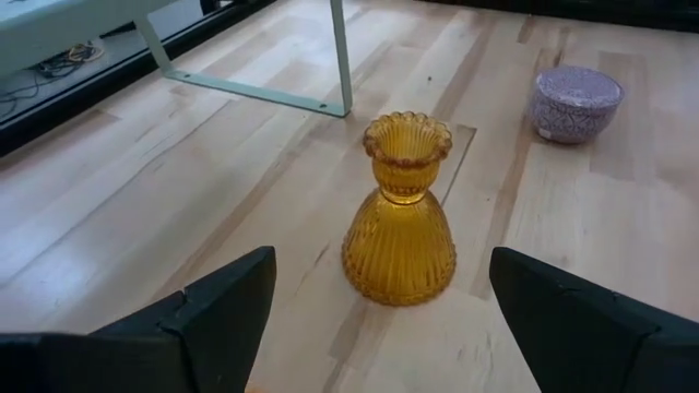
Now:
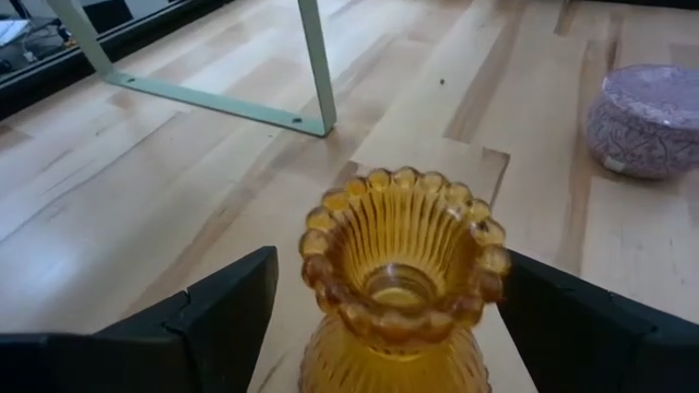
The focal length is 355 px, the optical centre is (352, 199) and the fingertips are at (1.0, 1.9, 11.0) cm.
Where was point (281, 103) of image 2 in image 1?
[309, 93]
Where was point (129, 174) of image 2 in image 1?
[198, 145]
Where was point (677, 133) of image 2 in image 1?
[578, 110]
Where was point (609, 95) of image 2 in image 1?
[540, 86]
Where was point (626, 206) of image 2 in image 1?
[550, 160]
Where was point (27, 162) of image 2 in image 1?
[121, 137]
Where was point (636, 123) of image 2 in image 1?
[554, 104]
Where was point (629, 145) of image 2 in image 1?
[552, 119]
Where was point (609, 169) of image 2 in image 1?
[543, 137]
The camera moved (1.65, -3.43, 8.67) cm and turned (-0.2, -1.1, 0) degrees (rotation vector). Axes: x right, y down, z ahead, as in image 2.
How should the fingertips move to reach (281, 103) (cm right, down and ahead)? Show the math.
In image 1: (309, 93)
Lens distortion: small
With the camera's turn undone = (309, 93) rotated by (0.2, 1.1, 0) degrees = (316, 92)
Parallax in x = 316 - 281 = 35 px
Pixels from centre = 316 - 352 = -36 px
Depth = (focal length * move right - pixels from centre * move ahead) / parallax = (355 * 1.65 - (-36) * 8.67) / 35 = (585.75 - (-312.12)) / 35 = 897.87 / 35 = 25.7 cm
Right of the camera = (x - centre x) * depth / focal length = (281 - 352) * 25.7 / 355 = -5.1 cm
Down from the camera = (y - centre y) * depth / focal length = (103 - 199) * 25.7 / 355 = -6.9 cm
Offset = (right, down, depth) - fingertips = (-5.1, -6.9, 25.7) - (1.0, 1.9, 11.0) = (-6.1, -8.8, 14.7) cm
Between the fingers? no
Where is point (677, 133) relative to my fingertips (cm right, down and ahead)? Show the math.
In image 1: (578, 110)
Lens distortion: small
With the camera's turn undone = (578, 110) rotated by (0.2, 1.1, 0) degrees = (588, 108)
Parallax in x = 588 - 677 = -89 px
Pixels from centre = 588 - 352 = 236 px
Depth = (focal length * move right - pixels from centre * move ahead) / parallax = (355 * 1.65 - 236 * 8.67) / (-89) = (585.75 - 2046.12) / (-89) = -1460.37 / (-89) = 16.4 cm
Right of the camera ≈ 15.2 cm
Down from the camera ≈ -3.1 cm
Offset = (right, down, depth) - fingertips = (15.2, -3.1, 16.4) - (1.0, 1.9, 11.0) = (14.2, -5.0, 5.4) cm
Between the fingers? no
